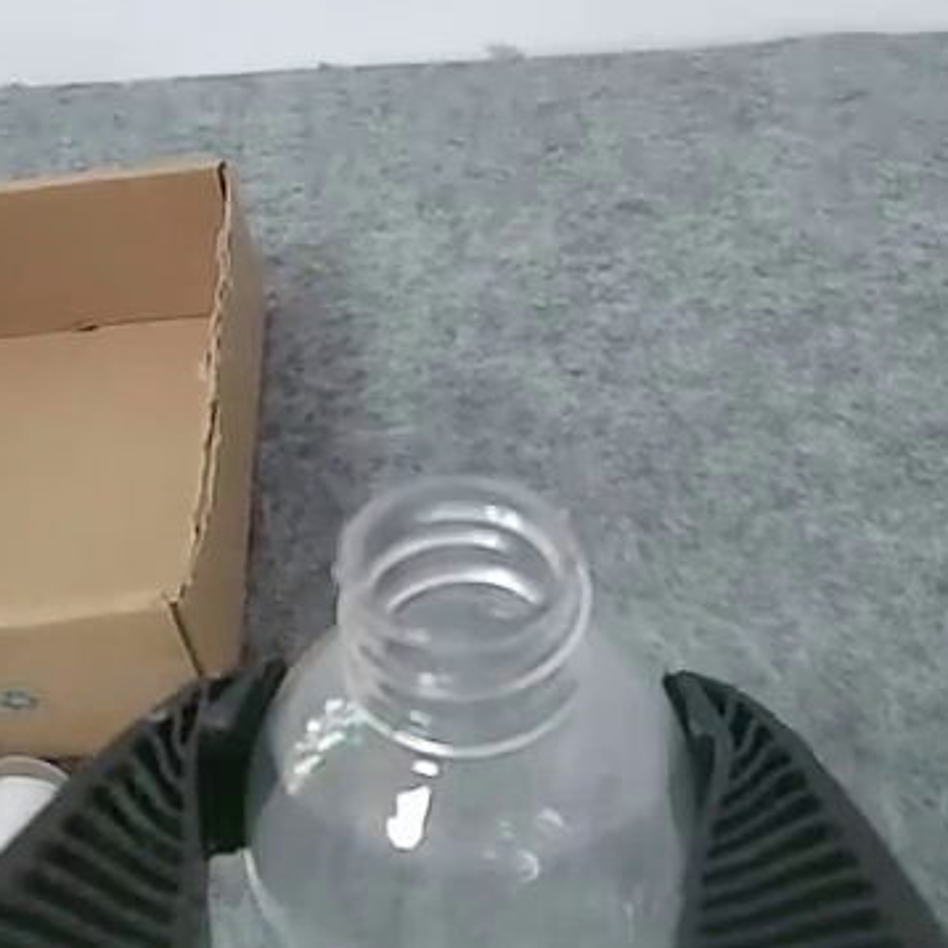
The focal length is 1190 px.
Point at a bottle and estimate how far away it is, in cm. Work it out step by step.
Position in the image: (467, 785)
Opposite edges: (250, 785), (687, 785)
Span in the image = 687 - 250 = 437 px
Physical span ~ 4.3 cm
Depth = focal length * physical span / span in the image = 1190 * 4.3 / 437 = 11.7 cm
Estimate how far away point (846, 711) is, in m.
0.26
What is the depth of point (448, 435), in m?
0.33
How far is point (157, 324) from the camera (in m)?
0.37
